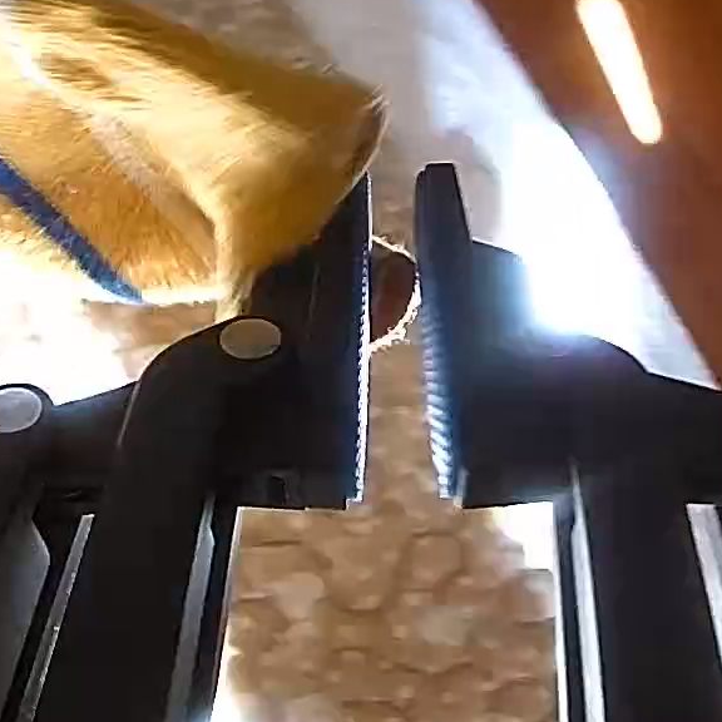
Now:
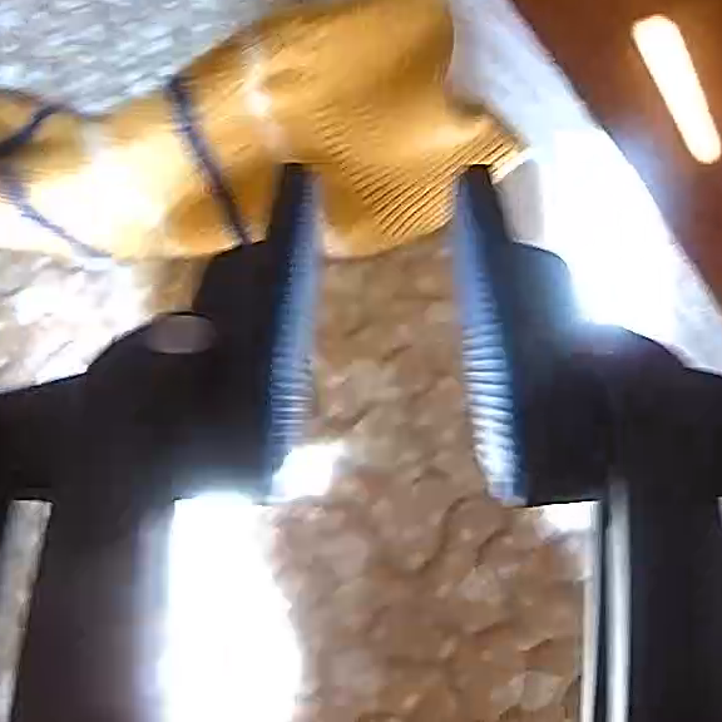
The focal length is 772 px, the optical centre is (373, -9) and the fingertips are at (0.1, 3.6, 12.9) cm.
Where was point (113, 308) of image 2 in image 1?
[38, 322]
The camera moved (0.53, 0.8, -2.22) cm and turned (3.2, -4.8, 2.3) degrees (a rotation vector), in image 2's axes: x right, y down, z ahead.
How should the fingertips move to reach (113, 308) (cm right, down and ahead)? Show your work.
Match in image 1: (38, 322)
Lens distortion: too large to triangulate
Depth ~ 20.2 cm
Right of the camera ~ -7.6 cm
Down from the camera ~ 9.2 cm
From the fingertips = (right, down, depth) - fingertips = (-7.6, 9.2, 20.2) - (0.1, 3.6, 12.9) = (-7.7, 5.6, 7.3) cm
If I closed now, would that point be between the fingertips? no
